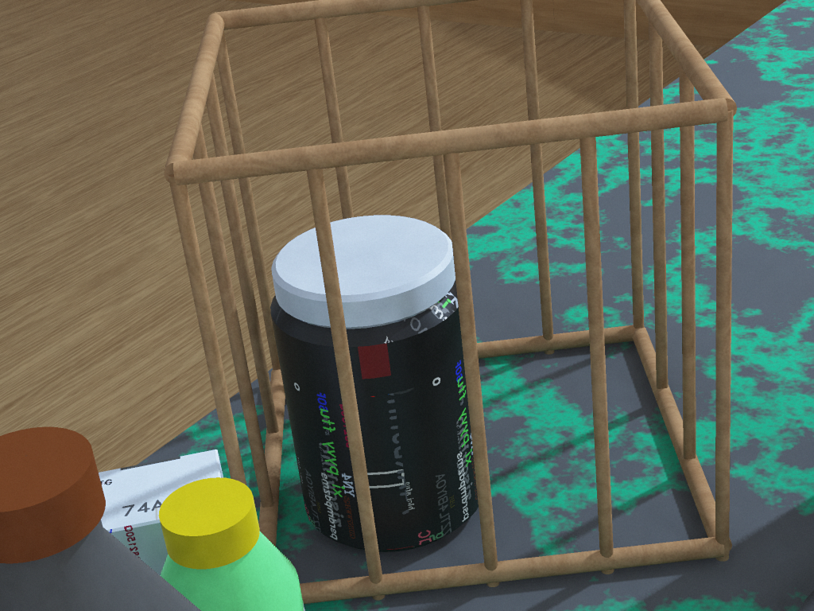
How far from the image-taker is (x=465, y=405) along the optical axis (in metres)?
0.56

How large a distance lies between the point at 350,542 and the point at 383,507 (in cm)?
2.6

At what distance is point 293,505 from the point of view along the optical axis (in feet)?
2.03

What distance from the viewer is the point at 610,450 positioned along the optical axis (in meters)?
0.63

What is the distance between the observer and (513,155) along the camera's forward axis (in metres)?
3.25

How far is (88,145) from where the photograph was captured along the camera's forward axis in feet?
11.85

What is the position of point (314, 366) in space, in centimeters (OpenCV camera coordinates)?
(-3.7, 2.4, 53.8)

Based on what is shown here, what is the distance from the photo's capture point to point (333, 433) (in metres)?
0.55

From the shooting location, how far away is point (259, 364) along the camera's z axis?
636 millimetres

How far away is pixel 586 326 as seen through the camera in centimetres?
73.0

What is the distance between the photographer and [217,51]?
0.58 m

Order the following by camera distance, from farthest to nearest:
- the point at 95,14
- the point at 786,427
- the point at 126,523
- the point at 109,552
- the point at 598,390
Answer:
1. the point at 95,14
2. the point at 786,427
3. the point at 598,390
4. the point at 126,523
5. the point at 109,552

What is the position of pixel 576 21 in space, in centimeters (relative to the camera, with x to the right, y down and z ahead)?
(49.4, -82.7, 396.8)

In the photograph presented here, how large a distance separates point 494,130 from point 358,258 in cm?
10.8

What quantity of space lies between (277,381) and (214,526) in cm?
27.7

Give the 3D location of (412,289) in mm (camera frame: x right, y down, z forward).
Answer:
(2, -6, 525)

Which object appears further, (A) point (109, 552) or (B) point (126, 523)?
(B) point (126, 523)

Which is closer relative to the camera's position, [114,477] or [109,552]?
[109,552]

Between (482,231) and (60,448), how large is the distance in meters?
0.57

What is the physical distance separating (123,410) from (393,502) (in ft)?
6.36

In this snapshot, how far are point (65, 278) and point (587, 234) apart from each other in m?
2.57

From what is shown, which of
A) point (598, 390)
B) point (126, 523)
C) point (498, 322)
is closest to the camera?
point (126, 523)
